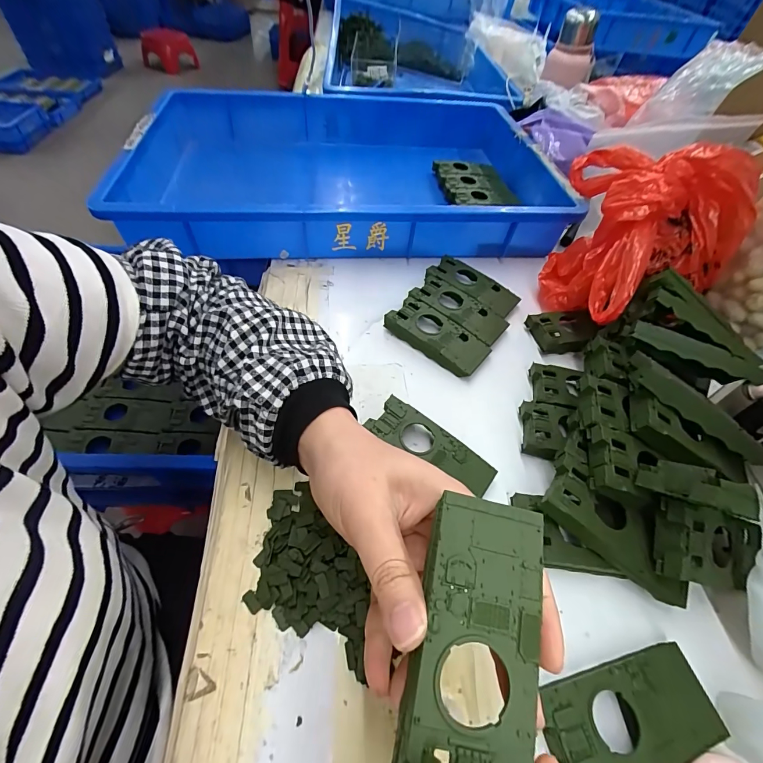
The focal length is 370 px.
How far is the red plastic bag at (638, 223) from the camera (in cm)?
36.6
